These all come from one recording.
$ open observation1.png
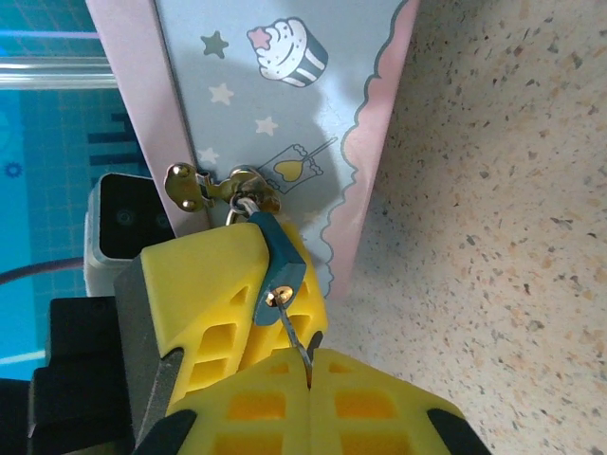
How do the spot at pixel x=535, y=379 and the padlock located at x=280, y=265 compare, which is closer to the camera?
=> The padlock located at x=280, y=265.
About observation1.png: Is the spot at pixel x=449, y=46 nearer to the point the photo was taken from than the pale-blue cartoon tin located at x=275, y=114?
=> No.
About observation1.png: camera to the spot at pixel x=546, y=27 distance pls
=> Roughly 104 millimetres.
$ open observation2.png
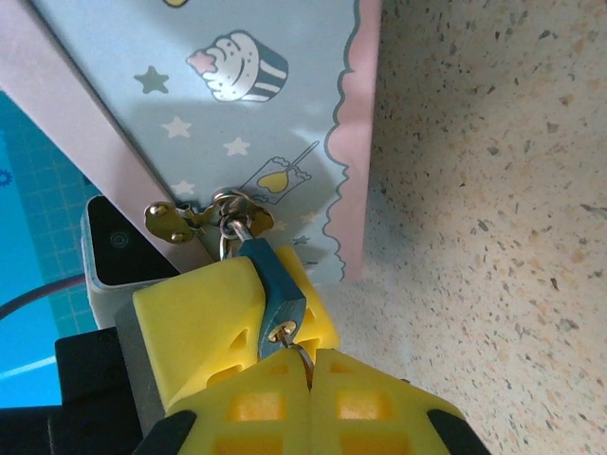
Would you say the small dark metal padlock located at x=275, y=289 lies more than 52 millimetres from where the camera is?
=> Yes.
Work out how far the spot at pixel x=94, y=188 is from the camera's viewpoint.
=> Roughly 670 millimetres.
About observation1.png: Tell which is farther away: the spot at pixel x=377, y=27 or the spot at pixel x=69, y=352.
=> The spot at pixel x=69, y=352.
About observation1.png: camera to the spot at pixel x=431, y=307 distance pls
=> Roughly 178 millimetres.
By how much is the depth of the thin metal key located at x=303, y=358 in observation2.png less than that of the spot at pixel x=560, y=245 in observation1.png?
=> 24 millimetres.
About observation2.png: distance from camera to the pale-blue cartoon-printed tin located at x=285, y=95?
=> Roughly 88 millimetres.
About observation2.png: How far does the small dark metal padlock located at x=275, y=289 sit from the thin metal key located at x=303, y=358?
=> Roughly 18 millimetres.
